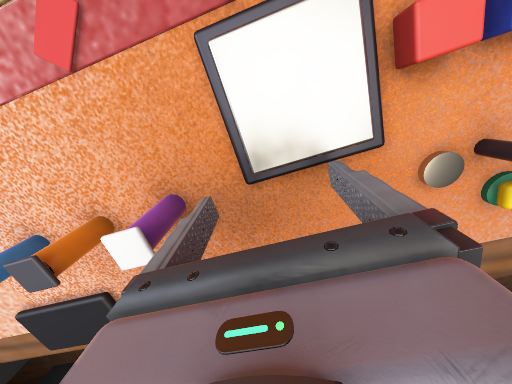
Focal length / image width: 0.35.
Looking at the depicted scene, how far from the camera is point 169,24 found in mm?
163

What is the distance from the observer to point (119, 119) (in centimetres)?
19.6

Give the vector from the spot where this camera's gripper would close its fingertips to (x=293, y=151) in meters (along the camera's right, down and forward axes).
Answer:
(0.023, -0.038, 0.000)

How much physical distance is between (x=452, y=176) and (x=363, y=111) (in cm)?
11.6

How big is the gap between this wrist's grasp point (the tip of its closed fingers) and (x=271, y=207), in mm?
43

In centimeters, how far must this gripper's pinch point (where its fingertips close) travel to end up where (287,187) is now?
3.6

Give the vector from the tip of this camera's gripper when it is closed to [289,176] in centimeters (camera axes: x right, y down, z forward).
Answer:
(2.3, -1.6, 2.4)

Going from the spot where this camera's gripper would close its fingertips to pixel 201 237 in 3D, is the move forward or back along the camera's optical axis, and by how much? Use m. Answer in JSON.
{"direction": "back", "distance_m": 0.037}

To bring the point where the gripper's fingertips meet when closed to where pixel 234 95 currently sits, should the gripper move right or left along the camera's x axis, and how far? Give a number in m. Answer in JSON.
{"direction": "left", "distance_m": 0.032}

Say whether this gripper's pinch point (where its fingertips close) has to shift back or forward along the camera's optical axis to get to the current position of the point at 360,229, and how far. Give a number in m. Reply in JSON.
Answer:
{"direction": "back", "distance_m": 0.118}

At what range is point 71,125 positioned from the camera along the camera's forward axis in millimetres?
200

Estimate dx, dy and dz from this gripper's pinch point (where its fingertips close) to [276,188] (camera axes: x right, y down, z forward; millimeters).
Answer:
(10, -3, 30)

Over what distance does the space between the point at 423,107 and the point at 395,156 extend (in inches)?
1.84

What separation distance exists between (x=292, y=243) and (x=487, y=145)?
0.761ft

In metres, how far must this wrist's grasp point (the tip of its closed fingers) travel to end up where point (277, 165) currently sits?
0.027

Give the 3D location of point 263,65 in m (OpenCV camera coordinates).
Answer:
(0.006, -0.103, 0.161)

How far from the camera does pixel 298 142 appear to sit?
0.598 ft

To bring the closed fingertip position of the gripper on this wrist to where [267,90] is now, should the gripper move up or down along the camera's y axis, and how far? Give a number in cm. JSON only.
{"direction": "up", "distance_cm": 8.6}

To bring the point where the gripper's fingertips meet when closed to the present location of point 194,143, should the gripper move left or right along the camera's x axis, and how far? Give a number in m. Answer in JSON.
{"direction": "left", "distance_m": 0.076}

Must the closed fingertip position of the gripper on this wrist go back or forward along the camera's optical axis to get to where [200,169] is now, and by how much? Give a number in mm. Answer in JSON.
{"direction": "forward", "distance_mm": 26}
